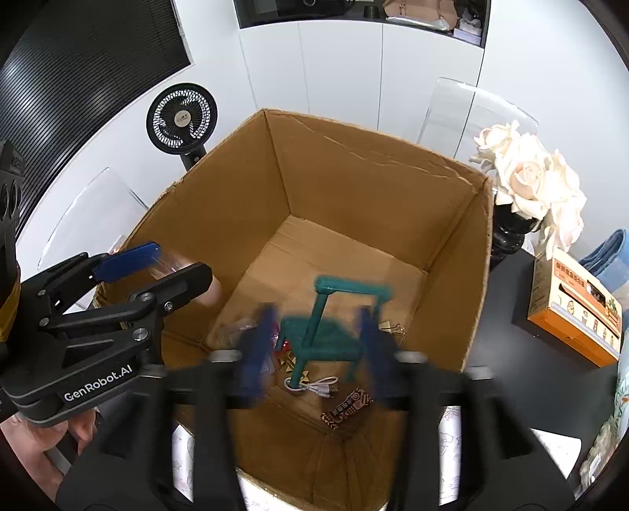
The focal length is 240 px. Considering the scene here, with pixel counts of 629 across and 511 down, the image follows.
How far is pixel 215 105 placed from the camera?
605mm

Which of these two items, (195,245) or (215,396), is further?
(195,245)

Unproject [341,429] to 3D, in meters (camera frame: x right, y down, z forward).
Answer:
(0.033, 0.232, 0.246)

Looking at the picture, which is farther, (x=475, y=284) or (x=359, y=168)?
(x=359, y=168)

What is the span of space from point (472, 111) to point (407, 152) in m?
0.877

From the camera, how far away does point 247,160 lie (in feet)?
0.895

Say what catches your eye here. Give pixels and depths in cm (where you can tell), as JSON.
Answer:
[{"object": "patterned packet", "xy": [346, 409], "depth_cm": 25.4}, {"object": "teal stand", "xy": [316, 319]}, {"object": "open cardboard box", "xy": [354, 134], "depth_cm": 22.7}, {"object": "white cable", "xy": [315, 387]}, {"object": "orange carton", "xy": [574, 311]}]

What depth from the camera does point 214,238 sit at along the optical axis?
0.920ft

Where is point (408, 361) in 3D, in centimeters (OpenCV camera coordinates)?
(3.3, 4.0, 7.6)

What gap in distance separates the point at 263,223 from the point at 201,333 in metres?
0.194

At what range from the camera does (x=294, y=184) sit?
0.352 m

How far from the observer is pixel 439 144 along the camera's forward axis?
0.851 metres

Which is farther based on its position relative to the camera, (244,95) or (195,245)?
(244,95)

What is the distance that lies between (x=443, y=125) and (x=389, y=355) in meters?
1.008

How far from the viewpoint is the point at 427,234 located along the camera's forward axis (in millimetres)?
286

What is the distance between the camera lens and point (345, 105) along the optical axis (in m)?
1.075

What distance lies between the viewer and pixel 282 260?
383mm

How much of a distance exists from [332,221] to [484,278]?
0.272 metres
